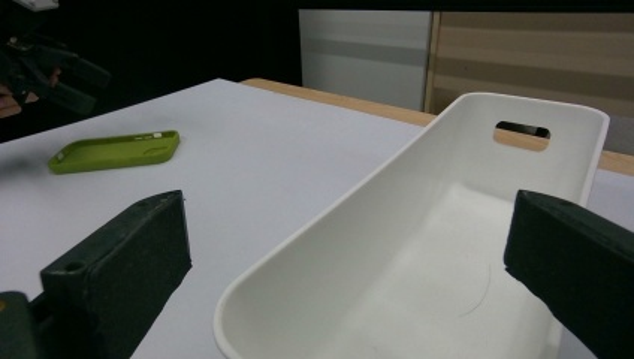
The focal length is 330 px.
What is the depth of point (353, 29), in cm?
160.2
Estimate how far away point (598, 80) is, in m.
1.12
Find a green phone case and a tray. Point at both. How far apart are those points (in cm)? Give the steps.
Green phone case: pixel (141, 148), depth ≈ 43.6 cm
Tray: pixel (386, 284), depth ≈ 22.7 cm
Gap in the image plane ≈ 30.7 cm
Depth gap = 43.6 - 22.7 = 20.9 cm
Distance = √(gap in the image plane² + depth gap²) = √(30.7² + 20.9²) = 37.1 cm
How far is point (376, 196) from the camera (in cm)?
19.0
